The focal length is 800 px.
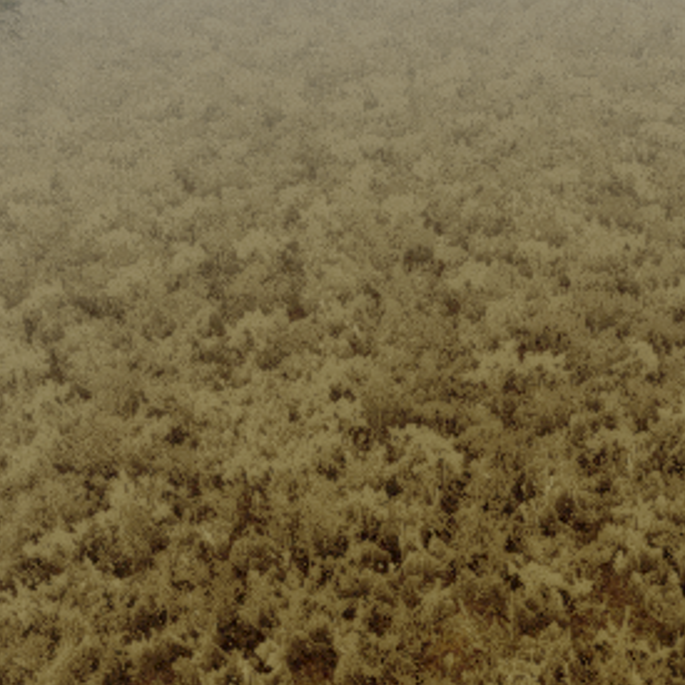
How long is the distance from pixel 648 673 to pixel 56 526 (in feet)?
17.1

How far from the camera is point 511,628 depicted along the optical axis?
6432mm

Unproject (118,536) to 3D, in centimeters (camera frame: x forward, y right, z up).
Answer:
(775, -189, -164)

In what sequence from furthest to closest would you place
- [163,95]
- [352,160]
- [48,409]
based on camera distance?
[163,95] → [352,160] → [48,409]

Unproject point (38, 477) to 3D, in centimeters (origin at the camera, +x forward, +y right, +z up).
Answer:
(844, -280, -120)

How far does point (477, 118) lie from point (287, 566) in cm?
866

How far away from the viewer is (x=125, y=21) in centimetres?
2011

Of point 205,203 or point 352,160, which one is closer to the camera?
point 205,203

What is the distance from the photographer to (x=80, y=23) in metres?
20.1

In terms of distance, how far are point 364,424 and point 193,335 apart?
2.75 metres

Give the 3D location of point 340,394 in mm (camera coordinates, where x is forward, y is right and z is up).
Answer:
(8793, 32, -512)

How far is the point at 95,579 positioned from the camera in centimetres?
727

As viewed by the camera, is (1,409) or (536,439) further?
(1,409)

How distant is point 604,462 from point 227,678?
3.77 meters

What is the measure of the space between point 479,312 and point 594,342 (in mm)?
1729

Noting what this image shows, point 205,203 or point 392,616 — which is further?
point 205,203

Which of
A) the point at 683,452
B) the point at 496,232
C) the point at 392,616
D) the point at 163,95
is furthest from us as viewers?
the point at 163,95

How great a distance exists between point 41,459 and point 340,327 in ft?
11.0

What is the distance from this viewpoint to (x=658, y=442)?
744 cm

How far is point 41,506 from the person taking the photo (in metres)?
7.99

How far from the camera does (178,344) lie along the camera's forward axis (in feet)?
31.5

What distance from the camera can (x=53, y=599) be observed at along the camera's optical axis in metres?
7.48

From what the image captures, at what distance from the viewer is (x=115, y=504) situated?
7.45 metres
